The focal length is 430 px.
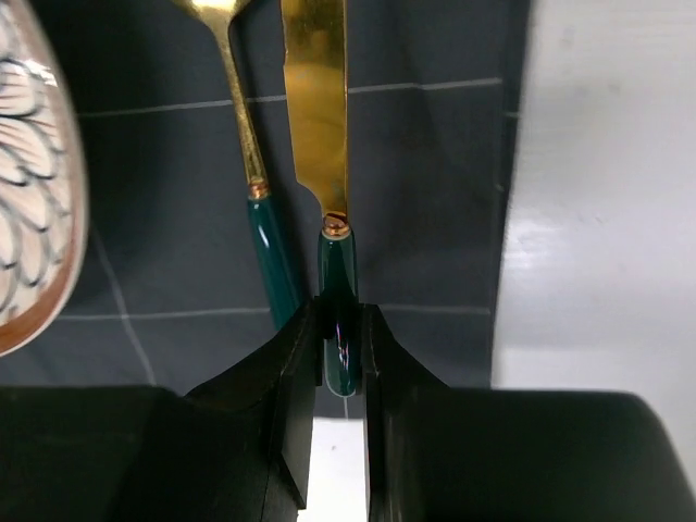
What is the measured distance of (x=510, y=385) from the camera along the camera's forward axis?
0.201 m

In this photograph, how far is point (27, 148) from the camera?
0.155 metres

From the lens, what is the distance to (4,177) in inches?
6.40

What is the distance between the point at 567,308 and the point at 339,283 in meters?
0.105

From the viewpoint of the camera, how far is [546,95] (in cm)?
13.9

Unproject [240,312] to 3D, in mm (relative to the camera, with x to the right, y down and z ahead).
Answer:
(-53, 25, 192)

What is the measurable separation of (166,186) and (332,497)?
20.7 cm

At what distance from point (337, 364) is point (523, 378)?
0.102 m

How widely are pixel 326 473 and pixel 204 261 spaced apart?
0.150m

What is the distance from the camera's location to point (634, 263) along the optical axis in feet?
0.544

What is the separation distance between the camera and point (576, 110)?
0.462ft

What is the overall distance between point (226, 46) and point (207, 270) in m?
0.090

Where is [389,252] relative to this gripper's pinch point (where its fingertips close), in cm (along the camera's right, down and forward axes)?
(1.9, -2.1, 2.1)

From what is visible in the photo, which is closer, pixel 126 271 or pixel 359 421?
pixel 126 271

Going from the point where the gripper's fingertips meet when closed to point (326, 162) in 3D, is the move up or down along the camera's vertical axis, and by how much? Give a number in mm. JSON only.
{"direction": "up", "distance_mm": 45}

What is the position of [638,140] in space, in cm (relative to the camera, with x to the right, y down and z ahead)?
(9.6, -4.0, 14.4)

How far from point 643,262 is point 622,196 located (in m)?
0.031

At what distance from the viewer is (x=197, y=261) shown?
0.592 ft

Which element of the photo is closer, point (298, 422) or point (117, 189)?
point (298, 422)

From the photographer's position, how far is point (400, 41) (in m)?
0.132

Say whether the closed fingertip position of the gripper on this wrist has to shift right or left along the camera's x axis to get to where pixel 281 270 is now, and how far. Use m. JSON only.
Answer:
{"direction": "left", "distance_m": 0.024}

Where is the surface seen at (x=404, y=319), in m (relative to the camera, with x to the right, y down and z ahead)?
(0.020, 0.026, 0.185)

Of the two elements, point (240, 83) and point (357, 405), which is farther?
point (357, 405)

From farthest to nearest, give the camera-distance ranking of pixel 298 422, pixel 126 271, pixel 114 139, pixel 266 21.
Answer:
1. pixel 126 271
2. pixel 114 139
3. pixel 266 21
4. pixel 298 422

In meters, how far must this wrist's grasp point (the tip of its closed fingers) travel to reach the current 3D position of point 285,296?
0.035

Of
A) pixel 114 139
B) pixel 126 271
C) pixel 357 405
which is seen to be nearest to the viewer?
pixel 114 139

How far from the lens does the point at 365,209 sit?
0.162 m
